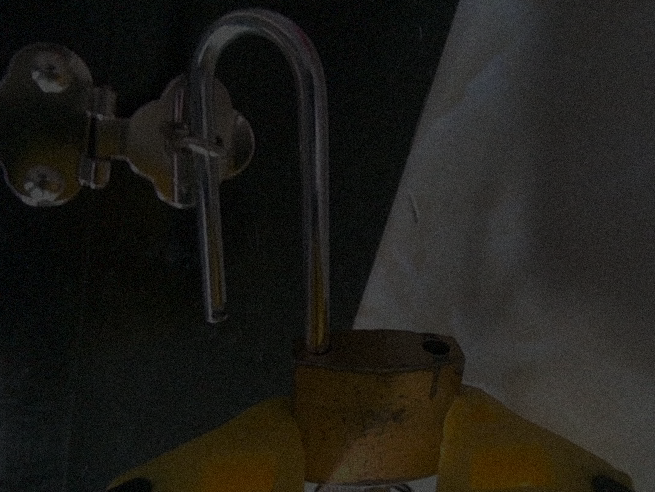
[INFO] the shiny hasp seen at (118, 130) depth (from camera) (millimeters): 87
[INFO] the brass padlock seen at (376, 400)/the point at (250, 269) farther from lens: point at (250, 269)
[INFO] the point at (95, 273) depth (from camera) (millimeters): 102
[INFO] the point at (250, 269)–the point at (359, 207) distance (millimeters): 33
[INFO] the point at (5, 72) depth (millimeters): 78
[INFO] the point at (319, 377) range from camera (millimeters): 85
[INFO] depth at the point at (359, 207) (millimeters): 119
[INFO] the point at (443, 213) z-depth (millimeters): 109
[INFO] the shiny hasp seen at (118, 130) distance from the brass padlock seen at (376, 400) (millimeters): 67
